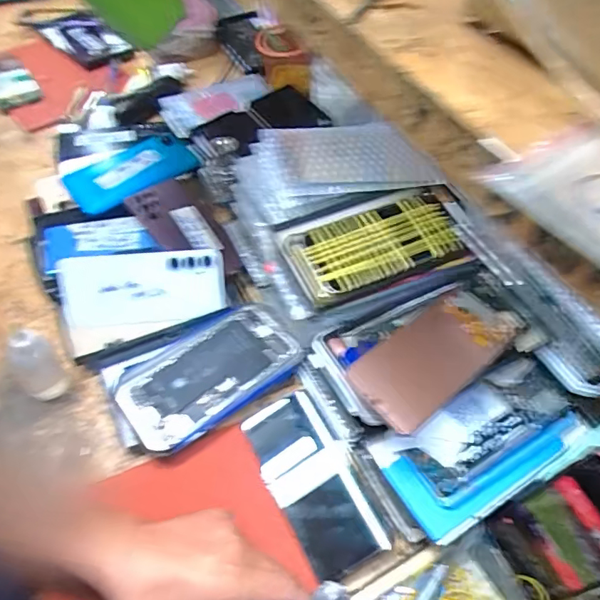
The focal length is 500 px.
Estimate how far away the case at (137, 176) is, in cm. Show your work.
Opposite edges: (72, 198), (187, 144)
Real size ≈ 15.7 cm
Apparent size = √((187 - 72)² + (198 - 144)²) = 127 px
Distance from the camera = focal length · real size / apparent size = 500 · 15.7 / 127 = 61.8 cm
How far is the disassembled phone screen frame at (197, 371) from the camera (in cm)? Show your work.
Opposite edges: (130, 426), (290, 331)
Real size ≈ 18.4 cm
Apparent size = √((290 - 130)² + (426 - 331)²) = 186 px
Distance from the camera = focal length · real size / apparent size = 500 · 18.4 / 186 = 49.5 cm
